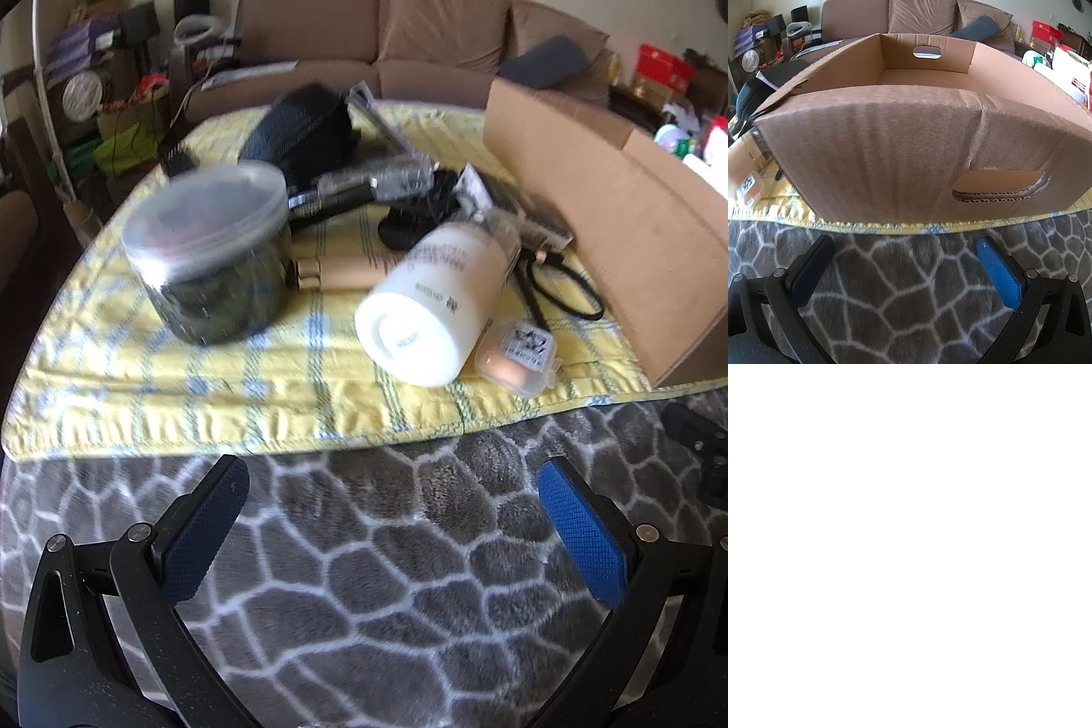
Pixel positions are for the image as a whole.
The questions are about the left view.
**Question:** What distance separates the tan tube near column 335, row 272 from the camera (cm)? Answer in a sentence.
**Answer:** The distance between the lens and the tan tube near column 335, row 272 is 17.1 cm.

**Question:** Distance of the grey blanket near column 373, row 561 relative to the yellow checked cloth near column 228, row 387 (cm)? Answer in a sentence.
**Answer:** The grey blanket near column 373, row 561 lies at a distance from the yellow checked cloth near column 228, row 387 of about 9.3 cm.

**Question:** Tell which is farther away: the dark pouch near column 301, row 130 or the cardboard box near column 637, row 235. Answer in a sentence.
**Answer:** When the dark pouch near column 301, row 130 and the cardboard box near column 637, row 235 are compared by camera distance, the farther is the dark pouch.

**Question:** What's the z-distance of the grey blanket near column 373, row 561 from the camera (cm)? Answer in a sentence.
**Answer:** From the lens, the grey blanket near column 373, row 561 is about 10.7 cm away.

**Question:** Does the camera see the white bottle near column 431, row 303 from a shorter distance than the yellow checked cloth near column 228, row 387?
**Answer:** yes

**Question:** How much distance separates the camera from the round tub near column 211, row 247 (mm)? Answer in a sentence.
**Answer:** From where the picture was taken, the round tub near column 211, row 247 is about 121 mm away.

